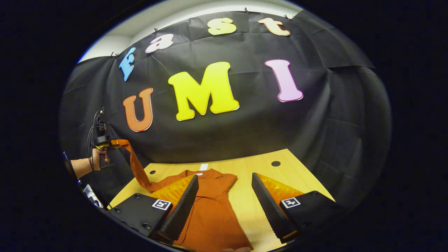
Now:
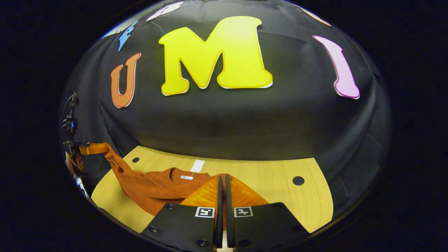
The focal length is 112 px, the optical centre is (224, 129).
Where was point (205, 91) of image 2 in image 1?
[204, 116]
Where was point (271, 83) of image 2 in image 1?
[238, 106]
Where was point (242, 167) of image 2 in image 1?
[234, 163]
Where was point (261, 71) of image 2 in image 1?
[232, 100]
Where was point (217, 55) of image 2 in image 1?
[208, 94]
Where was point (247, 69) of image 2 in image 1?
[225, 101]
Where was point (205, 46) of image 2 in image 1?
[200, 88]
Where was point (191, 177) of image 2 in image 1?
[201, 174]
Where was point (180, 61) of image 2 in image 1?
[187, 98]
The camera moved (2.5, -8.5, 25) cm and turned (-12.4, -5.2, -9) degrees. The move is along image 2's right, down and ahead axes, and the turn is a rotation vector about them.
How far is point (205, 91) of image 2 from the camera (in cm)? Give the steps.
Same point in image 1: (204, 116)
Lens distortion: too large to triangulate
Depth ≈ 32.2 cm
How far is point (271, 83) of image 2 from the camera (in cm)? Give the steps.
Same point in image 1: (238, 106)
Lens distortion: too large to triangulate
Depth ≈ 27.5 cm
